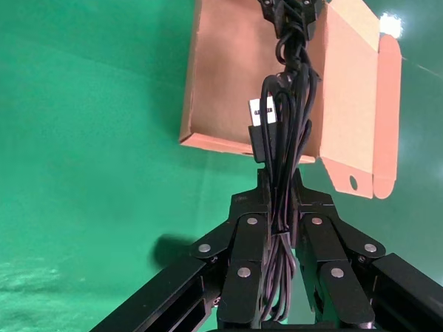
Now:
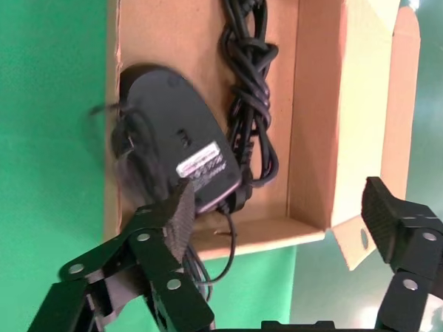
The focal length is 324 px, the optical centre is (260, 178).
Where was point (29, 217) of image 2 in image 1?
[147, 117]
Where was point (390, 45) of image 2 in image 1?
[375, 58]
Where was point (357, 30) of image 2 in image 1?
[337, 39]
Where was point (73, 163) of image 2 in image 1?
[170, 95]
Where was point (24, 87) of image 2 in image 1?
[153, 55]
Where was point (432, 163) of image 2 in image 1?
[427, 154]
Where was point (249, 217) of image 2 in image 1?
hidden
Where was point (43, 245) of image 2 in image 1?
[151, 133]
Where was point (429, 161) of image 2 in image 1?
[423, 151]
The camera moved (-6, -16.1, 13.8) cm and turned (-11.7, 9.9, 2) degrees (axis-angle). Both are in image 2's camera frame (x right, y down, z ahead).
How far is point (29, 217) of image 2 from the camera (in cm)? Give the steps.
Match in image 1: (147, 117)
Lens distortion: small
Corrected for the turn = (147, 117) rotated by (11.7, -9.9, -2) degrees = (66, 42)
Parallax in y = 42 − 217 = -175 px
Pixels from centre = 42 − 178 = -136 px
Depth = (focal length × move down − pixels from centre × move ahead) / parallax = (324 × (-16.1) − (-136) × 13.8) / (-175) = (-5216.4 − (-1876.8)) / (-175) = -3339.6 / (-175) = 19.1 cm
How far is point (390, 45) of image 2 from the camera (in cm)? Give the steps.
Match in image 1: (375, 58)
Lens distortion: small
Corrected for the turn = (375, 58) rotated by (11.7, -9.9, -2) degrees = (318, -20)
Parallax in x = 318 − 390 = -72 px
Pixels from centre = 318 − 260 = 58 px
Depth = (focal length × move right − pixels from centre × move ahead) / parallax = (324 × (-6) − 58 × 13.8) / (-72) = (-1944 − 800.4) / (-72) = -2744.4 / (-72) = 38.1 cm
